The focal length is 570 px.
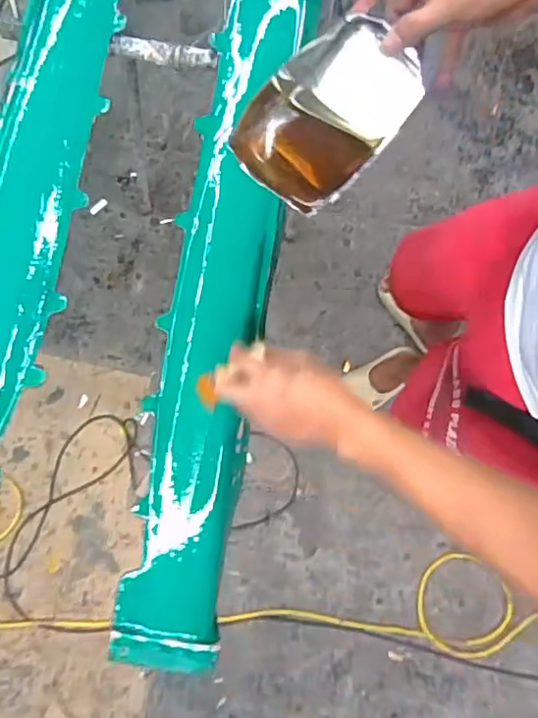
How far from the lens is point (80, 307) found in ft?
4.78

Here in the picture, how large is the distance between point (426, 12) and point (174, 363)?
463mm

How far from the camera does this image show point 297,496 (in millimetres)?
1477

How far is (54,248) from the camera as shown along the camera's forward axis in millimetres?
708

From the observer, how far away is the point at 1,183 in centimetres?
67.8

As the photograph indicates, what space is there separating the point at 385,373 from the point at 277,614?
0.62 meters

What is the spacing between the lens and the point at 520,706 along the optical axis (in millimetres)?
1461

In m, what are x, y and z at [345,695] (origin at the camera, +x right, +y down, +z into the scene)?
(0.176, 0.764, 1.460)

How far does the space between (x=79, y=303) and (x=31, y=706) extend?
939mm

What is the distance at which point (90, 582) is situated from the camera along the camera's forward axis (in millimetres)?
1433

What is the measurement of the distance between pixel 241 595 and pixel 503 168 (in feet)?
4.22

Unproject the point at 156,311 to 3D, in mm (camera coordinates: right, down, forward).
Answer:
(-295, -143, 1463)

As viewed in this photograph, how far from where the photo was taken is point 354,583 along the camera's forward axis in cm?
146.2

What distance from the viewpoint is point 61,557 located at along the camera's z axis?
56.75 inches

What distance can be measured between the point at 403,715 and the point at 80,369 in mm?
1126

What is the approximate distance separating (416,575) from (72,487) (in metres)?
0.87

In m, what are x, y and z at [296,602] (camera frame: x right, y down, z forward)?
(0.064, 0.557, 1.453)

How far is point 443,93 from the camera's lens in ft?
4.91
